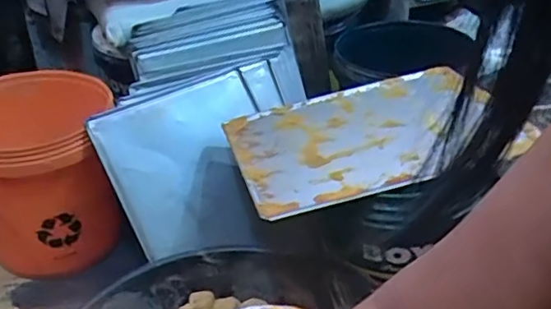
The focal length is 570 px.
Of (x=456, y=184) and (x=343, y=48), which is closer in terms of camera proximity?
(x=456, y=184)

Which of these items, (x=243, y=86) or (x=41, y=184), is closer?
(x=41, y=184)

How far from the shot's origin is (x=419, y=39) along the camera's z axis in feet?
4.519

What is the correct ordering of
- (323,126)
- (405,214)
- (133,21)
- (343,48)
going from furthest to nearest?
1. (343,48)
2. (133,21)
3. (323,126)
4. (405,214)

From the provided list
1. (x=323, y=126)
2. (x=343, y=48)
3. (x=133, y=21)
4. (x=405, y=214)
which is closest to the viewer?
(x=405, y=214)

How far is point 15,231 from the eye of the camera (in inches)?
42.07

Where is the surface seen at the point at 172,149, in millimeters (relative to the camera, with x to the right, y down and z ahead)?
(-189, -10, 1046)

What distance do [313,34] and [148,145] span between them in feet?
1.470

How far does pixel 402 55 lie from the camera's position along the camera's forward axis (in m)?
1.374

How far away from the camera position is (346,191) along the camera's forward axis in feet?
2.640

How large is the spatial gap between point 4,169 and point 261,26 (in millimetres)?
556

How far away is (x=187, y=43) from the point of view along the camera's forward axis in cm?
114.9

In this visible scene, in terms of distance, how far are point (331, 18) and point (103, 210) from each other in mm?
636

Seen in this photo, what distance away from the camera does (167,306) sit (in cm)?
95.2

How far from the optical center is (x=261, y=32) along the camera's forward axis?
3.815ft

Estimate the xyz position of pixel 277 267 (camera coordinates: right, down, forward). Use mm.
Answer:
(3, 183, 926)

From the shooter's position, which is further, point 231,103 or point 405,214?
point 231,103

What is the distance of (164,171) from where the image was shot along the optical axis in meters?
1.025

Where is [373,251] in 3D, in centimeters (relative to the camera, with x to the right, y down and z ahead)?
(14.9, 14.8, 86.7)

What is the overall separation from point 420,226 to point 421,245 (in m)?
0.034

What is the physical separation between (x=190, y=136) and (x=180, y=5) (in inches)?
10.85

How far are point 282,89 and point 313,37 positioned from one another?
0.553 ft

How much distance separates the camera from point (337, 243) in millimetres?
920
